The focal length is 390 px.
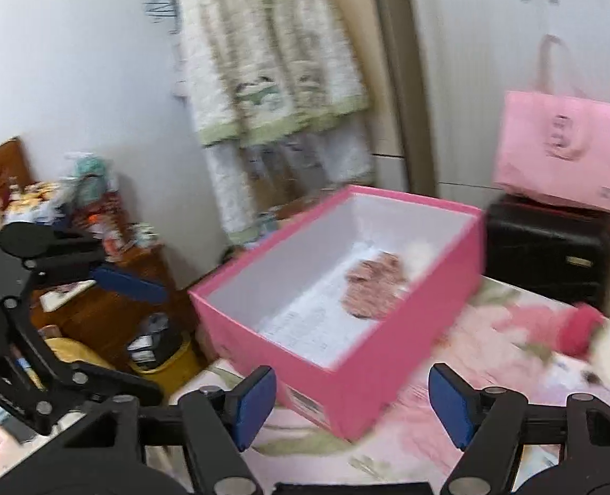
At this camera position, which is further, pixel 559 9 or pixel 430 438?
pixel 559 9

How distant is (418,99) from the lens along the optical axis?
1.282 m

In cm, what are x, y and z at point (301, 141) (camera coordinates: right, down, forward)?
(-2.0, -41.5, 152.6)

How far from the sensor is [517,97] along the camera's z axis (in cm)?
82.9

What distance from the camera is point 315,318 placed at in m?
0.496

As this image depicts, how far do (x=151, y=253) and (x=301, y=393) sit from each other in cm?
106.1

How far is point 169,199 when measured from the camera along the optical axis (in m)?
1.633

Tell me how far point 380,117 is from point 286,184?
60.9 cm

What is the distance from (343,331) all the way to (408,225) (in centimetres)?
17.1

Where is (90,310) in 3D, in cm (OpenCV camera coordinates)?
(-70.3, 18.5, 115.1)

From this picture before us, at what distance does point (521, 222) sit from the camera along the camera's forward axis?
843mm

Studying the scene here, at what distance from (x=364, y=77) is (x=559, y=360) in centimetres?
117.7

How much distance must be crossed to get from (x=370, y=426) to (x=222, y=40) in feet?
3.307

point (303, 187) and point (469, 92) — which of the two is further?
point (303, 187)

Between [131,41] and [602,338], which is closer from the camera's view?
[602,338]

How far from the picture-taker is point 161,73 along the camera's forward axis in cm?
145.6

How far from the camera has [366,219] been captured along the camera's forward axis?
1.885 feet

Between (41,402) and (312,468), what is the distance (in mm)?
250

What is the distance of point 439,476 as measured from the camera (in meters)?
0.280

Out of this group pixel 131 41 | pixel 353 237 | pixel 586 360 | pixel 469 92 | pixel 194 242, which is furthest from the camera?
pixel 194 242

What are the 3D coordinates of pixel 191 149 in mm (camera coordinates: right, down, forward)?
(-497, -427, 1649)

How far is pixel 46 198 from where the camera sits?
1121mm

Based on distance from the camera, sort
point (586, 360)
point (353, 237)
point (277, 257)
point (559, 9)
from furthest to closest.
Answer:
point (559, 9) → point (353, 237) → point (277, 257) → point (586, 360)
